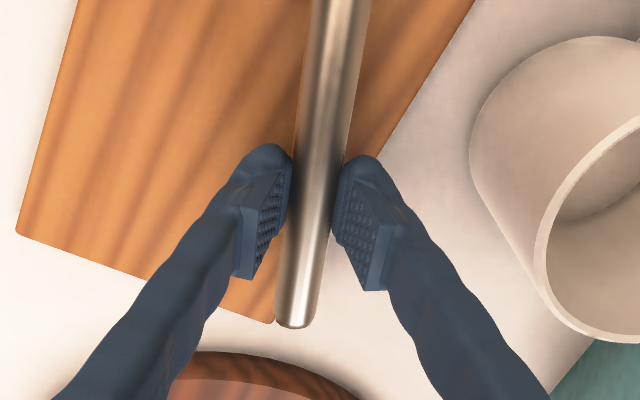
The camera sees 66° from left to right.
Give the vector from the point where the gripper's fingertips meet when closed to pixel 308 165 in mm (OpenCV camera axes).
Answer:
(-1, -8, -16)

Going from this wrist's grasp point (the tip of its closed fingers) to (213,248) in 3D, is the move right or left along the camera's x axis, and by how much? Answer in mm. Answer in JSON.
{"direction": "left", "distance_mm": 23}

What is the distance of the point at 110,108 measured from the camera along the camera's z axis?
7.09 inches

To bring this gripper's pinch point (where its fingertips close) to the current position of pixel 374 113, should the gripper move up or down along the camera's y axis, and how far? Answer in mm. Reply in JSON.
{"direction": "up", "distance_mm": 29}

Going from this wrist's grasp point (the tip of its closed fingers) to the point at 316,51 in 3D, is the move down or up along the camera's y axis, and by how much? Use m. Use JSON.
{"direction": "up", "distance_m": 0.040}

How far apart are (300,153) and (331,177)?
0.044 ft

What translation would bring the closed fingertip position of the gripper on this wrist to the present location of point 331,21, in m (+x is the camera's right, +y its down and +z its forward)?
(0.006, -0.047, -0.037)

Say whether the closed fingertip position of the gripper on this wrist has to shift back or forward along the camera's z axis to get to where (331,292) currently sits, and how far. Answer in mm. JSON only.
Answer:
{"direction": "forward", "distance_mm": 59}

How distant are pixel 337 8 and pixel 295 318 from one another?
115 mm

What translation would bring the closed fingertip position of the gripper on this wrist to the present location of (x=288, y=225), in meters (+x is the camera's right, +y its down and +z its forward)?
(-0.008, 0.013, -0.002)

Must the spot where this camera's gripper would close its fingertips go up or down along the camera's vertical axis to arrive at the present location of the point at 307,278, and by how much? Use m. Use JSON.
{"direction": "down", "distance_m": 0.033}

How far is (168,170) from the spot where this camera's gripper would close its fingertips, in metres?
0.060

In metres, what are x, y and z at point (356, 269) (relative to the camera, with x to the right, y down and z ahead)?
(0.012, 0.022, 0.157)

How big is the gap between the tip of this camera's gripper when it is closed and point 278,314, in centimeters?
5.4

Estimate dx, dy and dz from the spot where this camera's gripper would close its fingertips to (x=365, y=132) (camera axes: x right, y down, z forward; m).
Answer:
(0.020, -0.023, 0.012)

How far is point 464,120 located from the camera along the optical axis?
19.6 cm

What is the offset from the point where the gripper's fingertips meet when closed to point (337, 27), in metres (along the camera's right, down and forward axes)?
(0.008, -0.046, -0.037)

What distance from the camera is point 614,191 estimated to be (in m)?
0.207

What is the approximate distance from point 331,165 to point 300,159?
0.034ft

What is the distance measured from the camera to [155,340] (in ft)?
0.303
